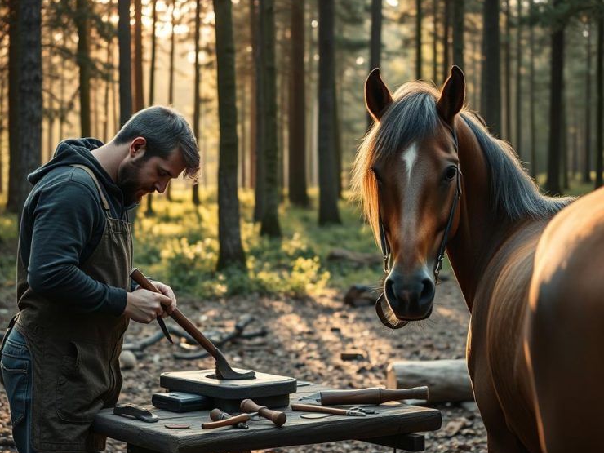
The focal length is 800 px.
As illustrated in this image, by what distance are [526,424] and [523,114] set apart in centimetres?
6374

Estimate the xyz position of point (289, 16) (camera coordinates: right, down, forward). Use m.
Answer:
(-0.51, -8.57, 32.74)

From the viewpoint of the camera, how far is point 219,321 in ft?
39.9

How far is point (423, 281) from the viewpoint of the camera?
319cm

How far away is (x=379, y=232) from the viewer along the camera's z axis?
3798 millimetres

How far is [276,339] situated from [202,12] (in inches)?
820

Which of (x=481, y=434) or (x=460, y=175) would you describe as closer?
(x=460, y=175)

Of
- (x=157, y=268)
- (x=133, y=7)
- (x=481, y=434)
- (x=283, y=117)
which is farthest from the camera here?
(x=283, y=117)

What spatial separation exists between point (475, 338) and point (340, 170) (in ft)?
100

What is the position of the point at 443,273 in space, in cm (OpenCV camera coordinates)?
(313, 105, 1750)

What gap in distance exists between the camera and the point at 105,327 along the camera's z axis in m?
3.80

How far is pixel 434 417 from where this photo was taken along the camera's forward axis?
151 inches

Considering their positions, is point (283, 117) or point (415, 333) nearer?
point (415, 333)

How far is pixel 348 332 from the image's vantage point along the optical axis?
11715 millimetres

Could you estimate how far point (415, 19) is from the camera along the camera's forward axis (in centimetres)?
3257

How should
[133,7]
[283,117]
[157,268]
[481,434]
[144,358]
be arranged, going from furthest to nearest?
[283,117]
[133,7]
[157,268]
[144,358]
[481,434]

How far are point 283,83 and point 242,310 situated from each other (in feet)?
98.6

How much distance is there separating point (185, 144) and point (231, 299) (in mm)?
10465

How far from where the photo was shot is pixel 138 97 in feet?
90.5

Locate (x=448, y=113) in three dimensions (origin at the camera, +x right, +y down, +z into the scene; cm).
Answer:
(69, -54, 374)

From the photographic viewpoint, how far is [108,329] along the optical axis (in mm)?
3815

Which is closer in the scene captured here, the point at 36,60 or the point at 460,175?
the point at 460,175

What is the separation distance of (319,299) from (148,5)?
1582 centimetres
